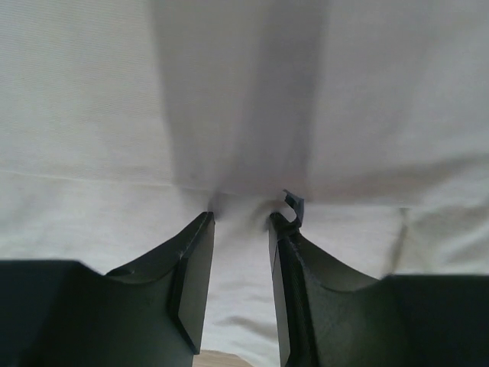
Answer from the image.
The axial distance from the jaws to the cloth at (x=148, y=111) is 1.1 centimetres.
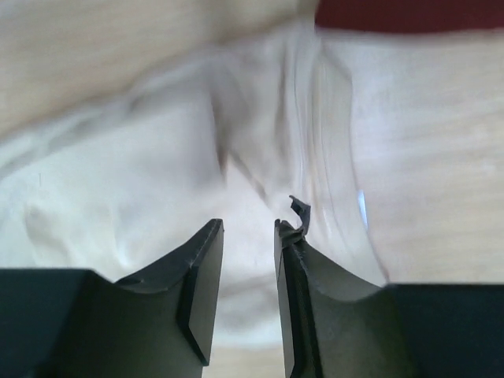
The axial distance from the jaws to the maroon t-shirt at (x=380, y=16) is 5.9 centimetres.
